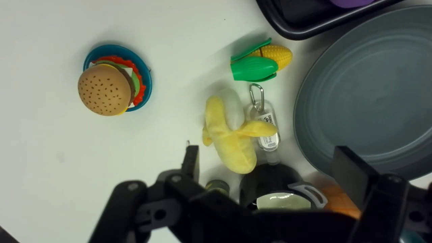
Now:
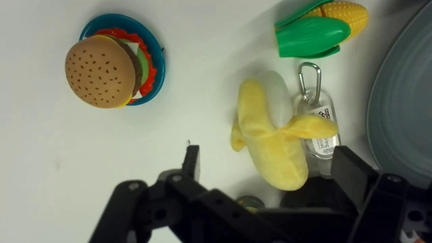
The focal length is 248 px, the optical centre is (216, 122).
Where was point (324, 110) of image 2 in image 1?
[267, 116]
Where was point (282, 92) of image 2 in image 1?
[236, 105]
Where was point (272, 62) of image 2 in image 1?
[230, 82]
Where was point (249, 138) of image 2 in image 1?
[213, 137]
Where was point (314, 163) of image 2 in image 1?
[263, 154]
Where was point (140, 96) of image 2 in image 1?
[133, 105]
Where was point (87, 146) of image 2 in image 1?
[87, 143]
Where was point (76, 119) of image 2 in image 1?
[78, 122]
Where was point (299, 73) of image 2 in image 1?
[250, 90]
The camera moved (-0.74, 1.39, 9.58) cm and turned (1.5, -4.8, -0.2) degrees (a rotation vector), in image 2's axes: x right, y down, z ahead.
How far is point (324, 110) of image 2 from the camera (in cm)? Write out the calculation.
Same point in image 1: (267, 116)
Lens distortion: small
With the camera's turn undone = (267, 116) rotated by (-1.5, 4.8, 0.2) degrees = (289, 123)
Disparity in x = 289 - 324 = -35 px
Pixels from centre = 289 - 216 = 73 px
Depth = (focal length * move right - pixels from centre * move ahead) / disparity = (248 * (-0.74) - 73 * 9.58) / (-35) = (-183.52 - 699.34) / (-35) = -882.86 / (-35) = 25.2 cm
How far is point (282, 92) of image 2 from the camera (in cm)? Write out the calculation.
Same point in image 1: (236, 105)
Lens distortion: small
With the camera's turn undone = (236, 105) rotated by (-1.5, 4.8, 0.2) degrees = (257, 111)
Disparity in x = 257 - 282 = -25 px
Pixels from centre = 257 - 216 = 41 px
Depth = (focal length * move right - pixels from centre * move ahead) / disparity = (248 * (-0.74) - 41 * 9.58) / (-25) = (-183.52 - 392.78) / (-25) = -576.3 / (-25) = 23.1 cm
